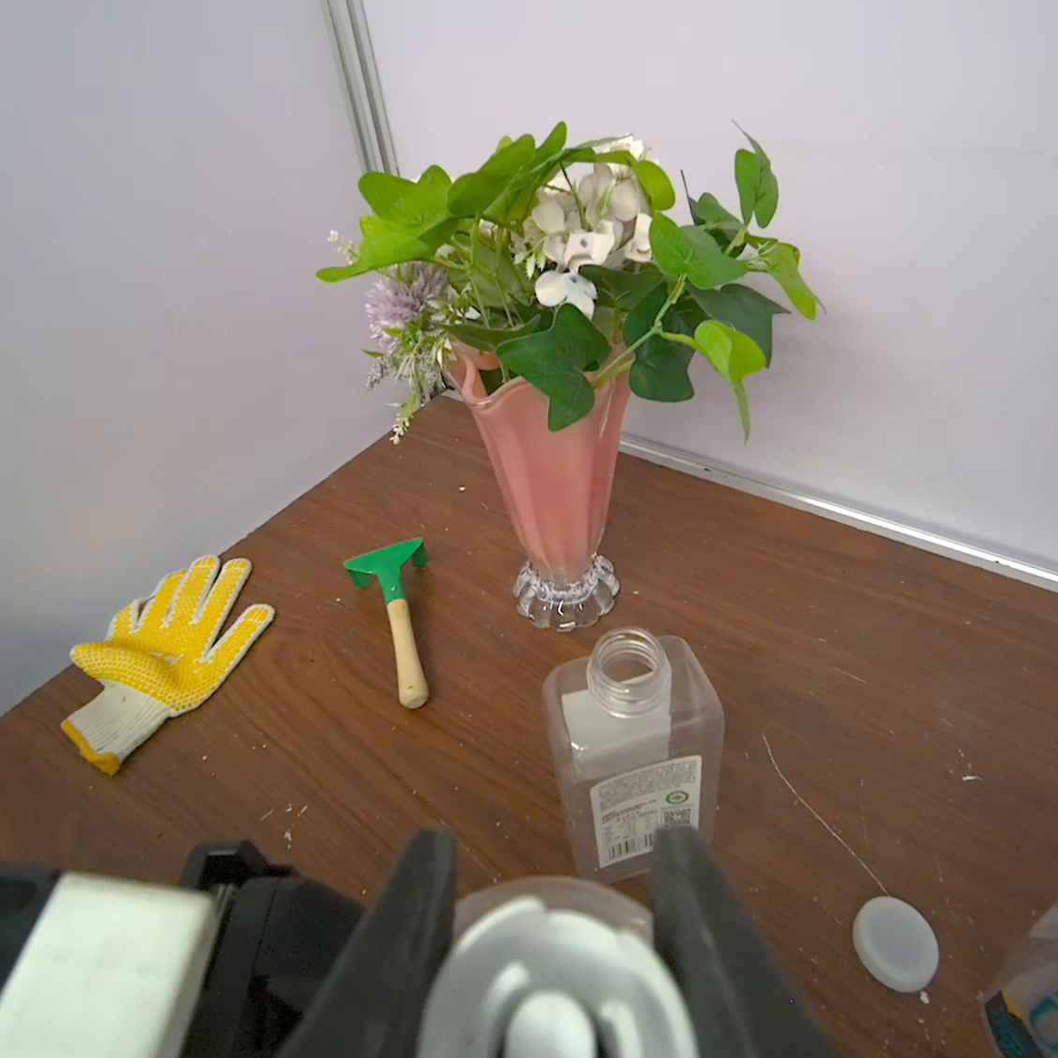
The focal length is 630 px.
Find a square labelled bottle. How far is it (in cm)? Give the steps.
Position in the image: (635, 749)
Edges: (554, 767), (722, 733)
Size in pixels = √((722 - 554)² + (767 - 733)²) = 171 px
Physical size ≈ 9.0 cm
Depth = focal length × physical size / size in pixels = 630 × 9.0 / 171 = 33.2 cm
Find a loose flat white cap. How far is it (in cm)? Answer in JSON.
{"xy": [895, 942], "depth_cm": 34.1}
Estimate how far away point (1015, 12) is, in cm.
37.4
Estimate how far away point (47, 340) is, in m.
0.536
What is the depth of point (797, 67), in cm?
46.0
